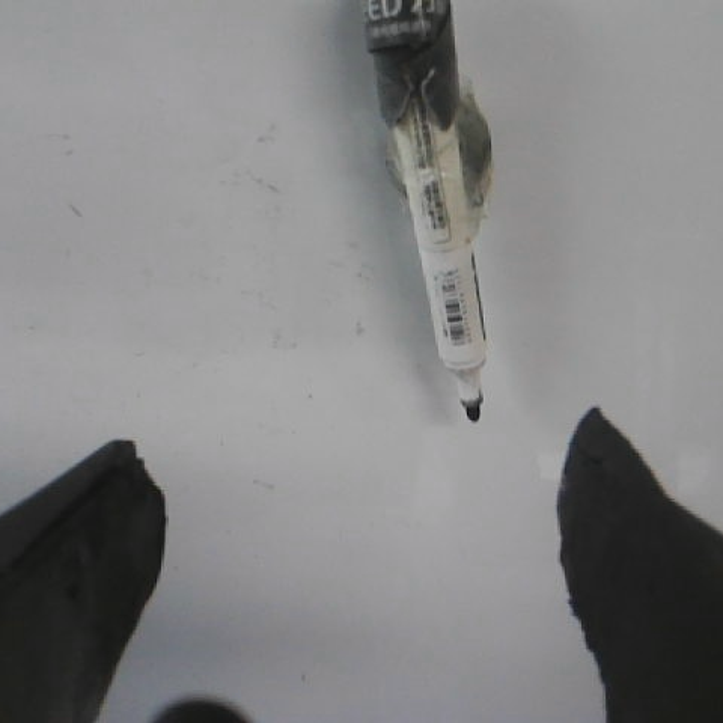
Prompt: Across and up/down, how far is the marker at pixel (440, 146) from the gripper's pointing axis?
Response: right by 2.1 cm, up by 5.0 cm

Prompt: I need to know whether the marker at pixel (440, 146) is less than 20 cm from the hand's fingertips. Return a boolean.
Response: true

